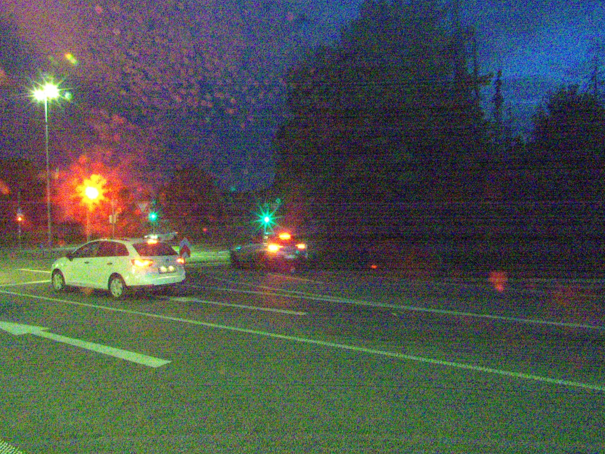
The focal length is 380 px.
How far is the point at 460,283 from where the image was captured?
13.1m

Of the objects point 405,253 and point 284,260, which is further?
point 405,253

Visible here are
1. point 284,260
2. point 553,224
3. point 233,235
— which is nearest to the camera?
point 284,260

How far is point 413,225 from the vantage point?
1875 cm

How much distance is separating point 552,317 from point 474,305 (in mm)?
1528

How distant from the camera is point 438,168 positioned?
67.4 feet

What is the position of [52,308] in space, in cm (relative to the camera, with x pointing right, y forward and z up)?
(-518, 764, -161)

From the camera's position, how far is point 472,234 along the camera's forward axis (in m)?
17.2

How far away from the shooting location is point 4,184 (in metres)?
46.5

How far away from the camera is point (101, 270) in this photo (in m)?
9.04

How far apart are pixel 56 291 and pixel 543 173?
17.8 m

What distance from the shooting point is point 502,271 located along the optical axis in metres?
15.4

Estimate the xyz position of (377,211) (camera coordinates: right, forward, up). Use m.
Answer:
(3.78, 19.79, 0.74)

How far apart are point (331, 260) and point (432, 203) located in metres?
6.10

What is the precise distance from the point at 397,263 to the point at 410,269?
121cm

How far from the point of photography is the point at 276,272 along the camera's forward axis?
15.7 meters

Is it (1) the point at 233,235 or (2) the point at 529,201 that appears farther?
(1) the point at 233,235

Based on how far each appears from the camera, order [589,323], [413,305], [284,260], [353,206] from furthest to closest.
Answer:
[353,206]
[284,260]
[413,305]
[589,323]

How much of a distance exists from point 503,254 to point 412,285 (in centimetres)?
628

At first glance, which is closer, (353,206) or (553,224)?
(553,224)

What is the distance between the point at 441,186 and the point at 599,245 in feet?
23.9

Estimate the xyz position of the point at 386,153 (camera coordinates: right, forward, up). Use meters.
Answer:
(3.96, 18.44, 3.31)

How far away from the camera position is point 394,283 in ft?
40.9
